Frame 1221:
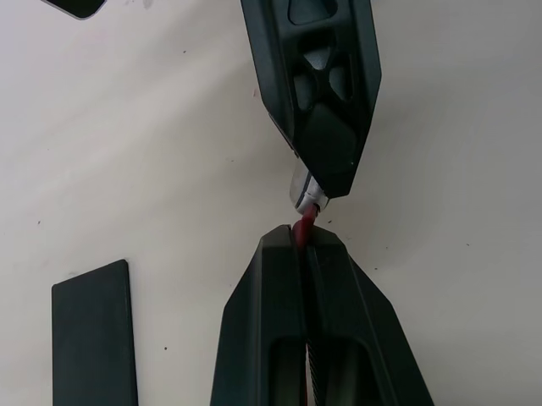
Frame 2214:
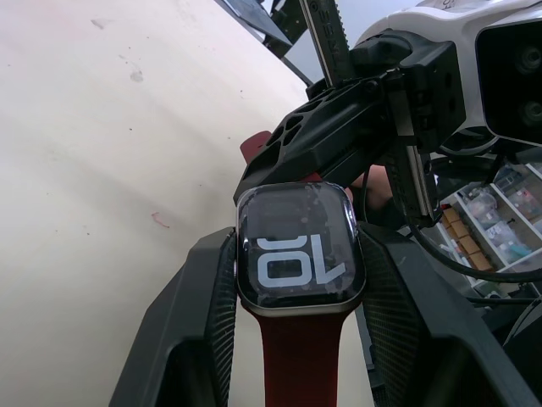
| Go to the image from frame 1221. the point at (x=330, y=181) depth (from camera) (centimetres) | 7.8 |
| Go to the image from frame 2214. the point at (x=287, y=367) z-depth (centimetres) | 8.8 |
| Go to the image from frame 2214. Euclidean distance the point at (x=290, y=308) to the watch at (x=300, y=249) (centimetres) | 1.6 |
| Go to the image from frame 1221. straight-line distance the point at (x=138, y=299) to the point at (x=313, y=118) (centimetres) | 18.1 |
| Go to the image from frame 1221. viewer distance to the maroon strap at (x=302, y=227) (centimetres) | 8.4 |
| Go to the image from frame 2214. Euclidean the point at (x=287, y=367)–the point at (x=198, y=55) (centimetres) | 31.4 |
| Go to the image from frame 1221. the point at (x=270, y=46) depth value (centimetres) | 6.8 |
